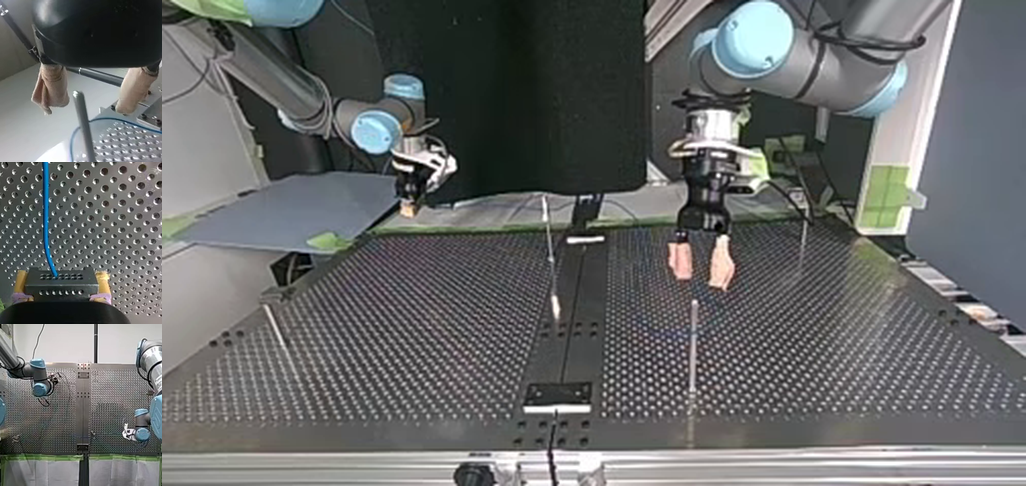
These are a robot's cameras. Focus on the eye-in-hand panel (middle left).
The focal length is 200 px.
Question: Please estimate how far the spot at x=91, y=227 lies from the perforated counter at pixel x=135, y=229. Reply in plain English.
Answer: Estimated: 5.8 cm.

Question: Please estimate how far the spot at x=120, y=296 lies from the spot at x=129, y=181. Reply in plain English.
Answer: Estimated: 20.9 cm.

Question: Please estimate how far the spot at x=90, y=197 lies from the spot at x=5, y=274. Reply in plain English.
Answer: Estimated: 23.0 cm.

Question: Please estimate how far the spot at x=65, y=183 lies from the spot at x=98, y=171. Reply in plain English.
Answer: Estimated: 4.3 cm.

